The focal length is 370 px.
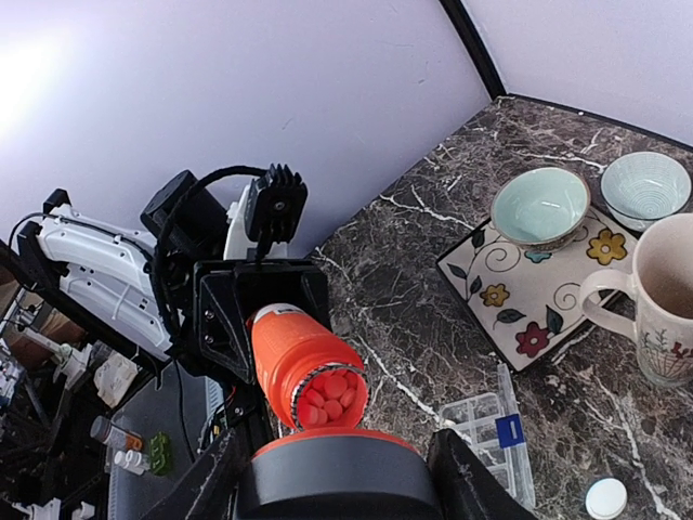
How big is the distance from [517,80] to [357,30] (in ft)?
1.127

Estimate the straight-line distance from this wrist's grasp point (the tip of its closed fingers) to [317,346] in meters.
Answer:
0.083

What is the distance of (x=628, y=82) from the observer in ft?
1.282

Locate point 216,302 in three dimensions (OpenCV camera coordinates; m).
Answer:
(-0.079, 0.027, 0.235)

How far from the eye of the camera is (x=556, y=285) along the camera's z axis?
36.5 centimetres

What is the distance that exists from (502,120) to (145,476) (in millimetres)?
972

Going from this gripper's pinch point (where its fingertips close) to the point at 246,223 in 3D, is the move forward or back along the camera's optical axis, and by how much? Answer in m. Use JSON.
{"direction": "forward", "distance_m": 0.162}

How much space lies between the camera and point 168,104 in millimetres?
563

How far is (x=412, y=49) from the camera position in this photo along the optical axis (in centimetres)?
64.5

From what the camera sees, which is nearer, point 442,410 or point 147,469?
point 442,410

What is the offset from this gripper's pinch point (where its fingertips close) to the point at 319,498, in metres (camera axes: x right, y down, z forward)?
(-0.004, -0.006, -0.032)

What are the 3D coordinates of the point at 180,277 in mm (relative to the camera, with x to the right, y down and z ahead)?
(-157, 17, 351)

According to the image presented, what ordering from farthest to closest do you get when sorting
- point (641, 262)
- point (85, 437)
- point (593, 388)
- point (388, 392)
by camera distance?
point (85, 437), point (388, 392), point (593, 388), point (641, 262)

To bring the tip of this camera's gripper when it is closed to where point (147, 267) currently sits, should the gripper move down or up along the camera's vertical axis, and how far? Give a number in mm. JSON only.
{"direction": "up", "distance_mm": 45}

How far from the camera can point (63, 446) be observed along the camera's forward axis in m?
2.036

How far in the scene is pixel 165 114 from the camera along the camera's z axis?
0.568 meters

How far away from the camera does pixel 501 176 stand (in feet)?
1.767

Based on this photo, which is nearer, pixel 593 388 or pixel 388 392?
pixel 593 388

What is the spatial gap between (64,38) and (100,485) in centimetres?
92.2

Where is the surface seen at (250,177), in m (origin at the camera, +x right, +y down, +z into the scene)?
(-0.159, -0.156, 0.665)

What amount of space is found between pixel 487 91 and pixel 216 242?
27.98 inches

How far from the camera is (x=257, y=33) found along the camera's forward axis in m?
0.552

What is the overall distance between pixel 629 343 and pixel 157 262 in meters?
0.478

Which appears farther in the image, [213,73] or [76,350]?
[76,350]

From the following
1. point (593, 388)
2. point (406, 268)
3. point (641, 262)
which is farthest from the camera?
point (406, 268)

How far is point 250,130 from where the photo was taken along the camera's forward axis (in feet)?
2.073

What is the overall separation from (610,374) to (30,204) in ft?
3.004
